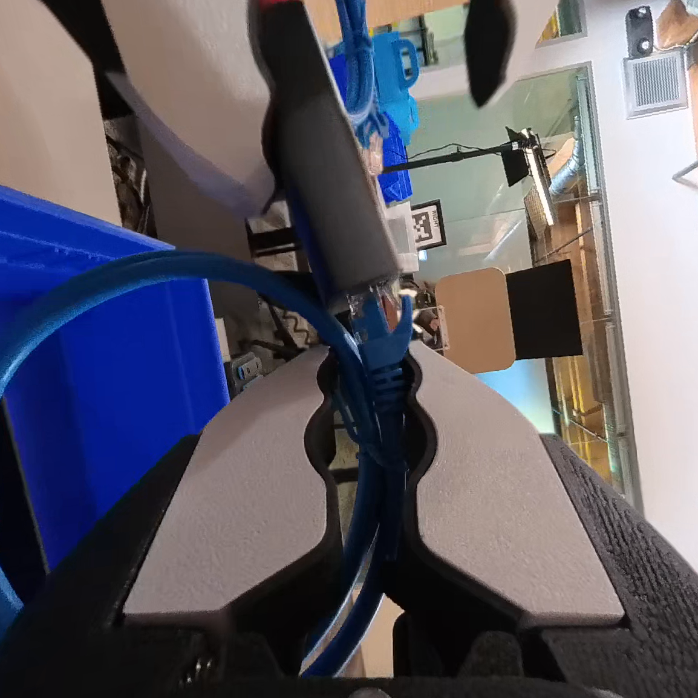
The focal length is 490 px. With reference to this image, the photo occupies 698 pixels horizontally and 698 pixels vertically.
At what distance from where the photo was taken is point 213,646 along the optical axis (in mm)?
61

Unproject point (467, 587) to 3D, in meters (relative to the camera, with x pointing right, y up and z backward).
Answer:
(0.017, -0.033, -0.064)

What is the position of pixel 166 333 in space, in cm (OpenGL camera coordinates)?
(-11.9, 0.8, -33.0)

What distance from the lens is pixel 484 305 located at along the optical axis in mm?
1600

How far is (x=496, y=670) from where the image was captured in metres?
0.05

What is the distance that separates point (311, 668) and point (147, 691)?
6.1cm

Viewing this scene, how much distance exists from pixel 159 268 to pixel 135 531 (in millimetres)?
70

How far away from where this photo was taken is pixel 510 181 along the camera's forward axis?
1.55 meters

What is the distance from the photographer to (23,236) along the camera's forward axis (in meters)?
0.22

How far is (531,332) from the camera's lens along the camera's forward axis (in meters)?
1.53

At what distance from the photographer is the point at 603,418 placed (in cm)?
387.5

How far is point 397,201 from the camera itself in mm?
2136

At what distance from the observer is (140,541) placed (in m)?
0.07

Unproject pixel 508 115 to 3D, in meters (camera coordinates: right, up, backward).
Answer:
(1.253, 1.784, -3.847)
